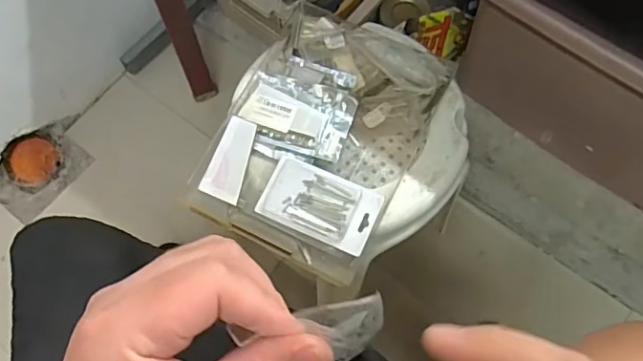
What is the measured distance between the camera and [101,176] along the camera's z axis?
1.20 metres

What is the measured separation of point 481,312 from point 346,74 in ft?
2.05

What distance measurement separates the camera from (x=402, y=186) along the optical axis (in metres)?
0.68

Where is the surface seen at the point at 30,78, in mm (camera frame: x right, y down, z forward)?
(-582, -202, 1041)

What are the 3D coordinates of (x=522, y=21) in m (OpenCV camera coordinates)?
(0.329, -0.261, 0.917)

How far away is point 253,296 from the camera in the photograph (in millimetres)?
213

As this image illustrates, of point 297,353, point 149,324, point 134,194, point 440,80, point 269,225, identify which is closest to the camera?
point 149,324

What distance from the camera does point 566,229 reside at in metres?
1.12

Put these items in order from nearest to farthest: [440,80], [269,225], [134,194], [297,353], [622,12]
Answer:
[297,353] → [269,225] → [440,80] → [622,12] → [134,194]

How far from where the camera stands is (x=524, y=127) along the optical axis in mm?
1177

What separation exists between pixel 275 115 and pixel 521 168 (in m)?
0.67

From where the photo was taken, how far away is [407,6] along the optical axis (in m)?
1.14

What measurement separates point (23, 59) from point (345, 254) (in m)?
0.78

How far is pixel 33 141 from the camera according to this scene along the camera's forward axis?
1.18 m

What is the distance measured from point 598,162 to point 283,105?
0.73 m

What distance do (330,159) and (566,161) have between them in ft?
2.23

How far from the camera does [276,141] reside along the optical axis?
0.69m

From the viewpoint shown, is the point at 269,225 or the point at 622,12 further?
the point at 622,12

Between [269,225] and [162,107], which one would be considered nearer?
[269,225]

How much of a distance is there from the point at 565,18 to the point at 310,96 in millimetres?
456

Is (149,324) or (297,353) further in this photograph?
(297,353)

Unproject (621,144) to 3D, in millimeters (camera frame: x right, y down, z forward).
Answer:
(564, -65, 1044)

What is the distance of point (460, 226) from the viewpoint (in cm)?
109.7
